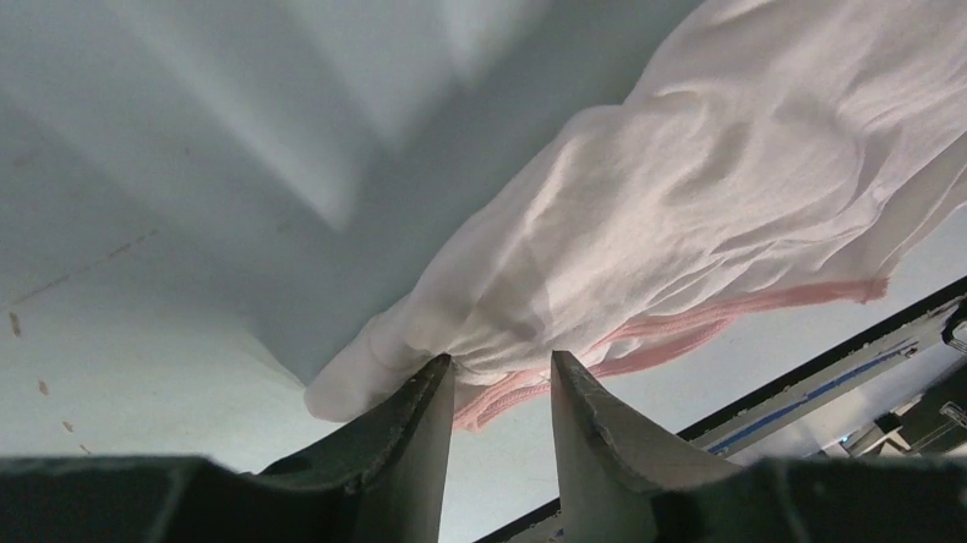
Question: Does the cloth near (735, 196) lie closer than 0.035 m to the tips of the claw?
Answer: No

